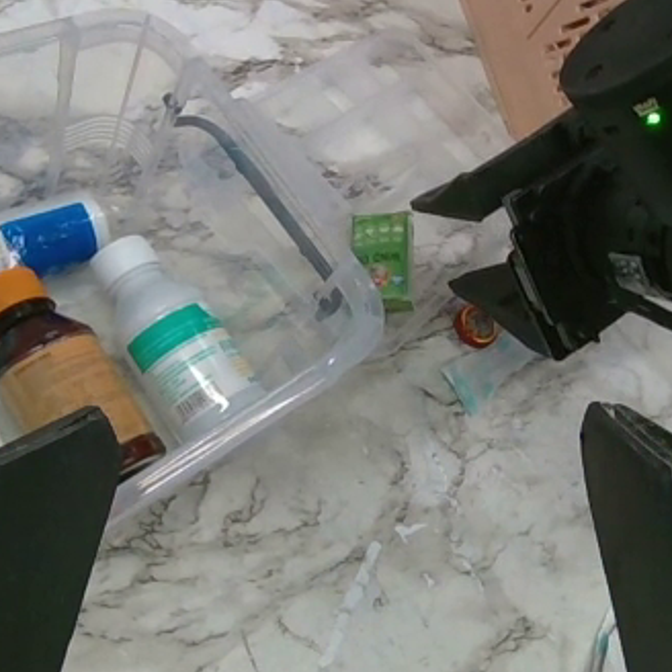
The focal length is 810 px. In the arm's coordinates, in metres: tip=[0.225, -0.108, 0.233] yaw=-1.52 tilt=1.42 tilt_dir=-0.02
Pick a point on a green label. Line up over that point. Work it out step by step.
Green label: at (181, 326)
Where the gripper would land: (131, 621)
Offset right in the image ≈ -0.004 m
Offset up in the image ≈ 0.111 m
Image right, in the arm's axes = (cos(yaw), sin(yaw)) = (cos(-1.52), sin(-1.52)) = (0.051, -0.999)
Image up, in the arm's axes = (-sin(yaw), cos(yaw)) = (0.999, 0.051)
Move = offset right · image right + offset up · image up = -0.004 · (0.051, -0.999) + 0.111 · (0.999, 0.051) = (0.111, 0.010) m
Target = tip + move = (0.225, -0.108) + (0.111, 0.010) = (0.336, -0.098) m
Distance to move = √(0.111² + 0.010²) = 0.111 m
Already lined up (within 0.02 m)? 0.111 ≥ 0.02, so no
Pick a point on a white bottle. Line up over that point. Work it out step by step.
White bottle: at (199, 382)
Where the gripper would land: (131, 621)
Offset right in the image ≈ 0.007 m
Offset up in the image ≈ 0.089 m
Image right, in the arm's axes = (cos(yaw), sin(yaw)) = (cos(-1.52), sin(-1.52)) = (0.051, -0.999)
Image up, in the arm's axes = (-sin(yaw), cos(yaw)) = (0.999, 0.051)
Move = offset right · image right + offset up · image up = 0.007 · (0.051, -0.999) + 0.089 · (0.999, 0.051) = (0.089, -0.002) m
Target = tip + move = (0.225, -0.108) + (0.089, -0.002) = (0.314, -0.110) m
Distance to move = √(0.089² + (-0.002)²) = 0.089 m
Already lined up (within 0.02 m)? 0.089 ≥ 0.02, so no
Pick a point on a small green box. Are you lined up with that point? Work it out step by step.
Small green box: at (382, 238)
Where the gripper would land: (131, 621)
Offset right in the image ≈ 0.099 m
Offset up in the image ≈ 0.202 m
Image right, in the arm's axes = (cos(yaw), sin(yaw)) = (cos(-1.52), sin(-1.52)) = (0.051, -0.999)
Image up, in the arm's axes = (-sin(yaw), cos(yaw)) = (0.999, 0.051)
Move = offset right · image right + offset up · image up = 0.099 · (0.051, -0.999) + 0.202 · (0.999, 0.051) = (0.207, -0.089) m
Target = tip + move = (0.225, -0.108) + (0.207, -0.089) = (0.432, -0.197) m
Distance to move = √(0.207² + (-0.089)²) = 0.225 m
Lined up (within 0.02 m)? 0.225 ≥ 0.02, so no
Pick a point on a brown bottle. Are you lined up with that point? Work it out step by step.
Brown bottle: at (54, 371)
Where the gripper would land: (131, 621)
Offset right in the image ≈ -0.050 m
Offset up in the image ≈ 0.081 m
Image right, in the arm's axes = (cos(yaw), sin(yaw)) = (cos(-1.52), sin(-1.52)) = (0.051, -0.999)
Image up, in the arm's axes = (-sin(yaw), cos(yaw)) = (0.999, 0.051)
Move = offset right · image right + offset up · image up = -0.050 · (0.051, -0.999) + 0.081 · (0.999, 0.051) = (0.078, 0.054) m
Target = tip + move = (0.225, -0.108) + (0.078, 0.054) = (0.303, -0.054) m
Distance to move = √(0.078² + 0.054²) = 0.095 m
Lined up (within 0.02 m)? 0.095 ≥ 0.02, so no
